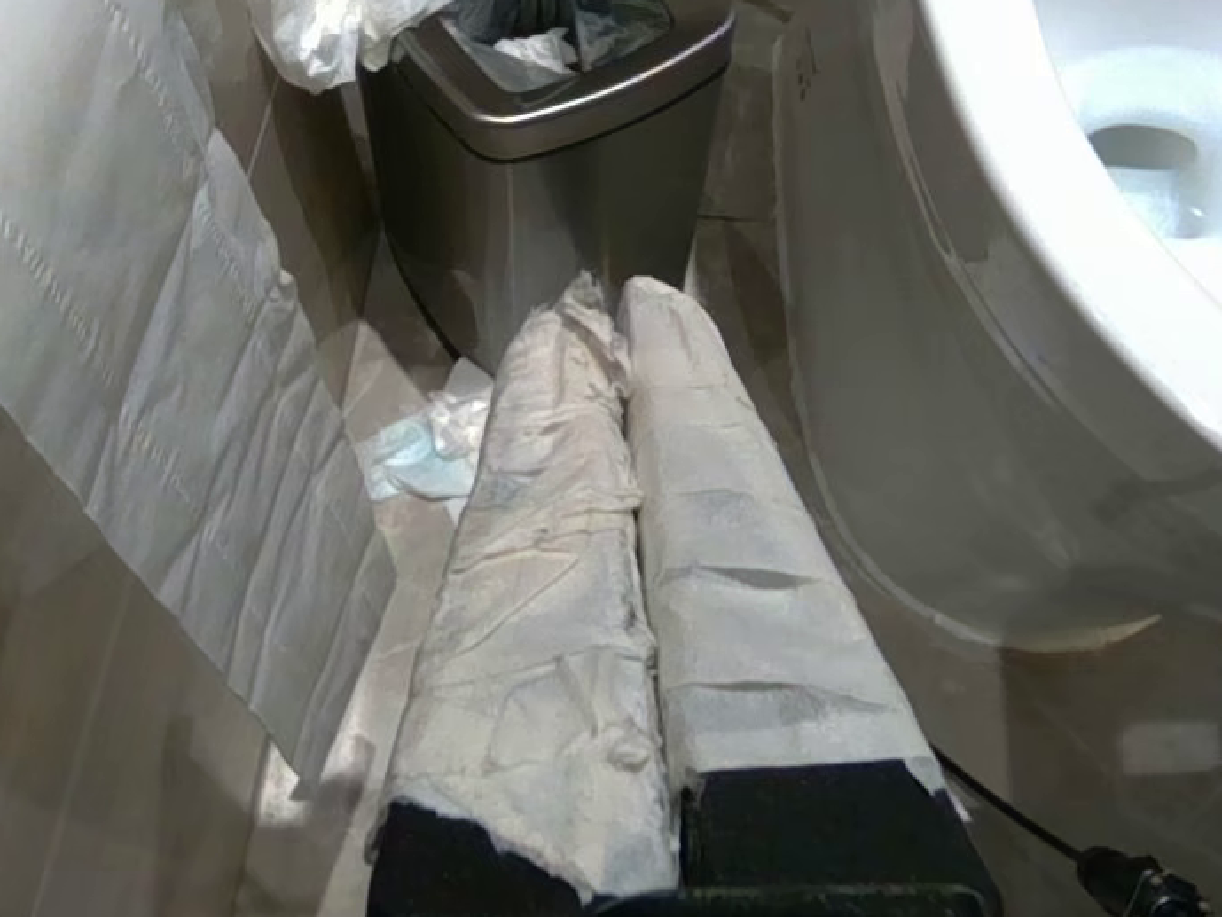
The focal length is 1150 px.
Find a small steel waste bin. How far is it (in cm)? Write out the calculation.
Position in the image: (541, 176)
Endpoints: (368, 121), (728, 61)
Apparent size = √((728 - 368)² + (121 - 61)²) = 365 px
True size ≈ 22.0 cm
Depth = focal length · true size / apparent size = 1150 · 22.0 / 365 = 69.3 cm
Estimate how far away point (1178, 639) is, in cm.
74.7
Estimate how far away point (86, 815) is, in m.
0.48
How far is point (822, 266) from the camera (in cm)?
82.4
